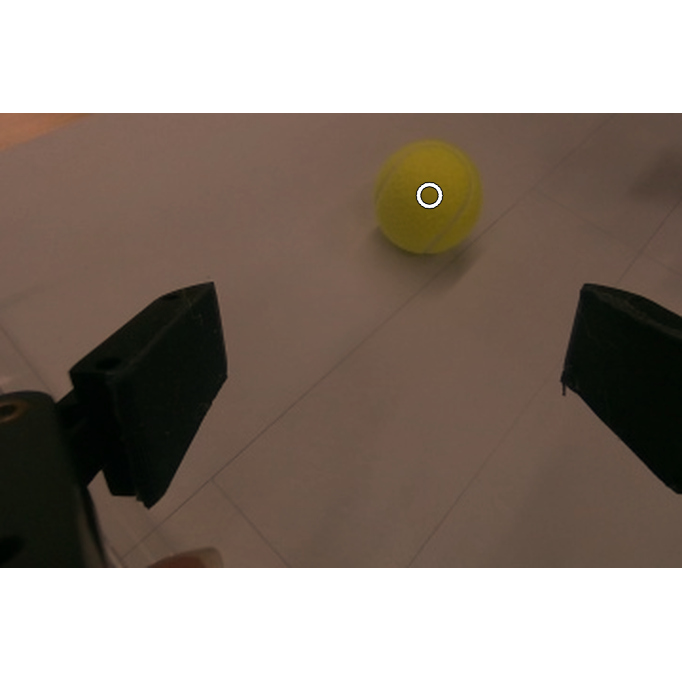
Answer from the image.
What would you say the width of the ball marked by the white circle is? ~63 mm
